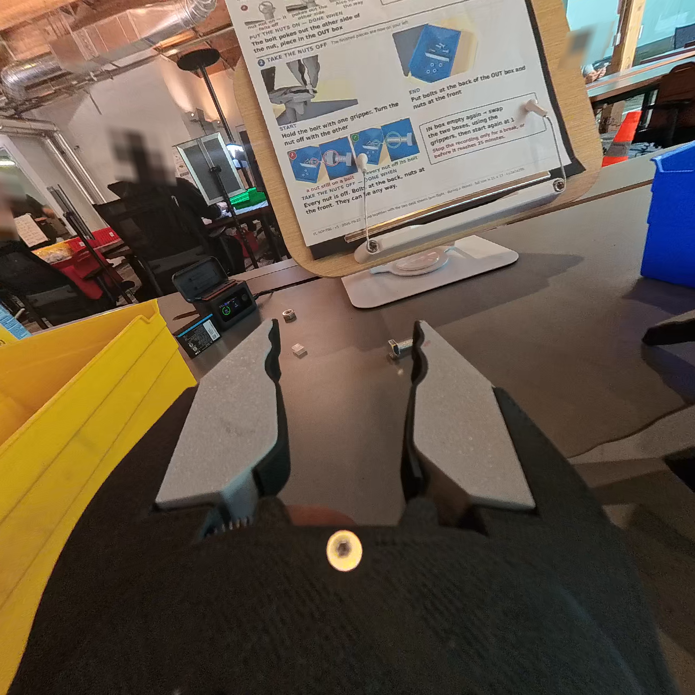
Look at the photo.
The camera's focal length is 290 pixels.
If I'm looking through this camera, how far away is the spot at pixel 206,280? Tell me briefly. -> It's 449 millimeters away.
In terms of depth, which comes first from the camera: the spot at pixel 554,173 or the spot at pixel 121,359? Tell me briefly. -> The spot at pixel 121,359 is closest.
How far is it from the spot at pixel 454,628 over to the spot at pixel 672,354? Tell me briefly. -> My estimate is 270 millimeters.
